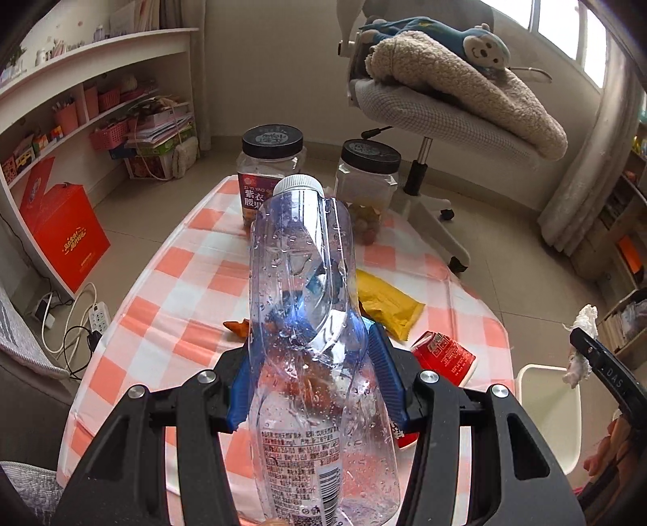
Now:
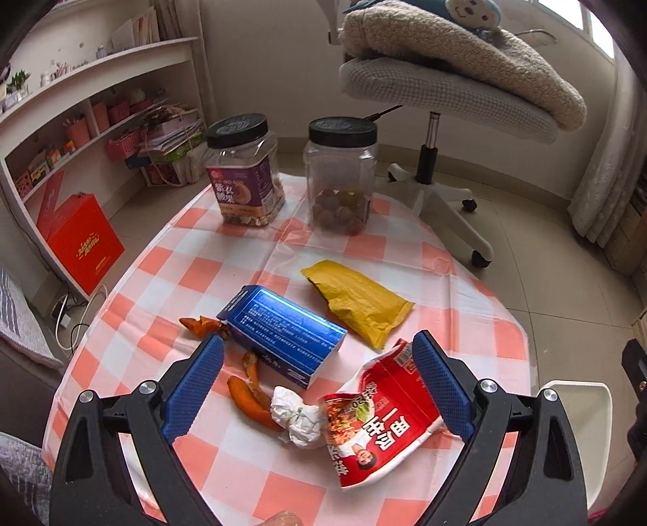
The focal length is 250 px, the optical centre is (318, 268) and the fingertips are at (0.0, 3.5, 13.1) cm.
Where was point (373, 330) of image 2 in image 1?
[397, 326]
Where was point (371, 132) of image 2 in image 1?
[397, 162]
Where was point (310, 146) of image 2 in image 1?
[344, 166]
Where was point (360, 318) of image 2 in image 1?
[387, 317]
